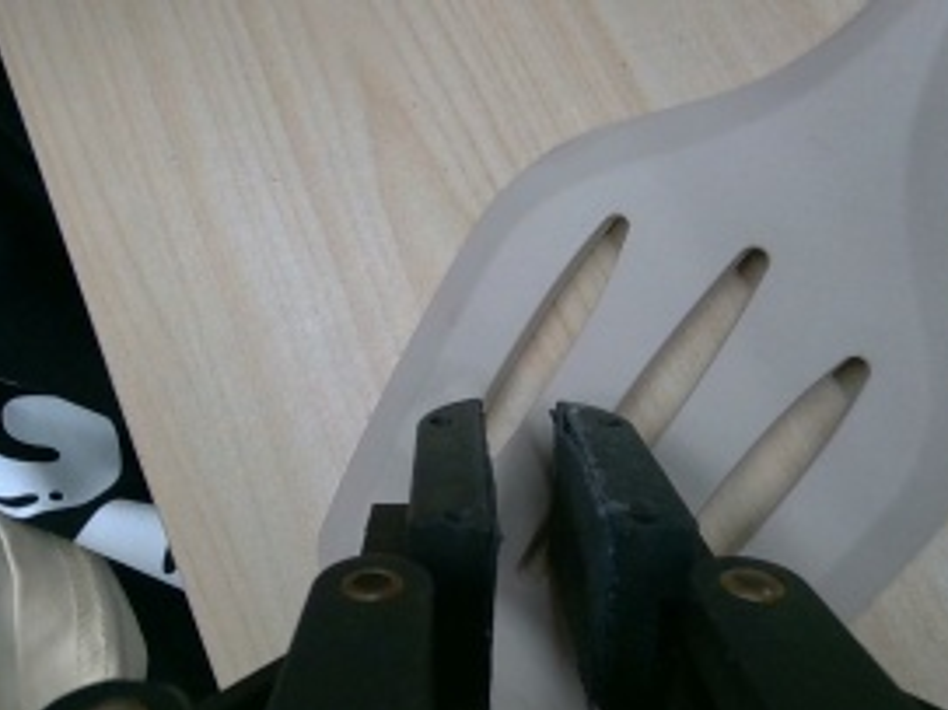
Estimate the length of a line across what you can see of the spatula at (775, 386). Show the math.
Actual size: about 7.8 cm
Endpoints: (544, 160), (929, 537)
Apparent size = sqrt((929 - 544)^2 + (537 - 160)^2) = 539 px
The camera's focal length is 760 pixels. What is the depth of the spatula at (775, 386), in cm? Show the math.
Distance from the camera = focal length * actual size / apparent size = 760 * 7.8 / 539 = 11.0 cm
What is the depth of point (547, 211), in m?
0.119
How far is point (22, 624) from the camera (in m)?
0.160
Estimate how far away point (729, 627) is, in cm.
6.2
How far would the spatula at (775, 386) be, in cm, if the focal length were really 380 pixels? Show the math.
Distance from the camera = focal length * actual size / apparent size = 380 * 7.8 / 539 = 5.5 cm
